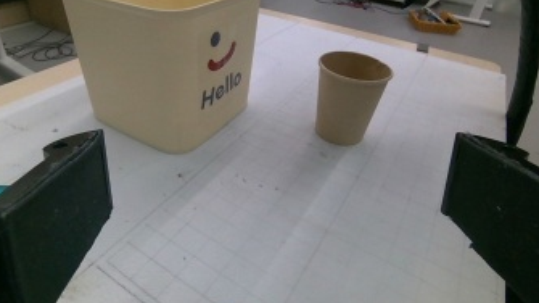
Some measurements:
Question: How far should the jaws open to grab the tan cup located at (351, 79)?
A. 10 cm
B. 6 cm
Answer: B

Question: Which is nearest the camera out of the bin located at (164, 16) and the tan cup located at (351, 79)?
A. the bin
B. the tan cup
Answer: A

Question: What length does the tan cup located at (351, 79) have?
A. 10 cm
B. 19 cm
C. 37 cm
D. 5 cm
Answer: A

